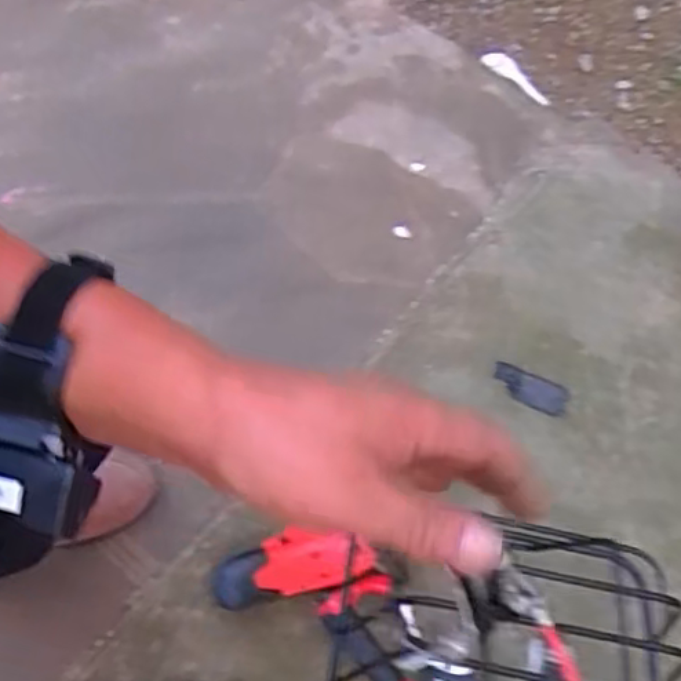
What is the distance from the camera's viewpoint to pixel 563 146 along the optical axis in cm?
114.0

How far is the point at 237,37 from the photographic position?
3.869ft

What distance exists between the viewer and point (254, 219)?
3.448ft

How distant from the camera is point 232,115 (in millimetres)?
1108

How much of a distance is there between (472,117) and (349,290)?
1.075 feet

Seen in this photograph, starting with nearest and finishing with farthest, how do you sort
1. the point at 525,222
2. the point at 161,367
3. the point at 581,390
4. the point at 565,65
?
1. the point at 161,367
2. the point at 581,390
3. the point at 525,222
4. the point at 565,65

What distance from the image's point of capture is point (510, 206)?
108.7 centimetres

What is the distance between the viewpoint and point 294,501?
30.9 centimetres

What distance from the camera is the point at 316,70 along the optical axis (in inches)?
45.81

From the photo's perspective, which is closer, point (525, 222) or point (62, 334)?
point (62, 334)

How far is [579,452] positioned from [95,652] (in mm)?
554

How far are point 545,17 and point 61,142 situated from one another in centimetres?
73.1

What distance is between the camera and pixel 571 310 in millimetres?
1002

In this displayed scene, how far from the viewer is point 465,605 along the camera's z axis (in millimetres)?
488

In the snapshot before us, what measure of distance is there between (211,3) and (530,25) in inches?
18.65

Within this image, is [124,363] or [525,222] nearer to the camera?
[124,363]

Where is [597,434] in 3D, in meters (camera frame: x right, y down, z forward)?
(0.289, 0.107, 0.938)

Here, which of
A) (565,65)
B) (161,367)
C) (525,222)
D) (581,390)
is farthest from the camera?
(565,65)

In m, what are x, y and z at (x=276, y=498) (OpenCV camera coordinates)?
(-0.025, 0.060, 0.310)

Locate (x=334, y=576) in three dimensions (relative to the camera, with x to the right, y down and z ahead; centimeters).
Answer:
(-0.7, 24.2, 83.3)

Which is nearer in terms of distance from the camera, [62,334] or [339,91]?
[62,334]

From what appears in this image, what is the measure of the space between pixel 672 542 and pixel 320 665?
1.283ft

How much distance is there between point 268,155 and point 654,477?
616 millimetres
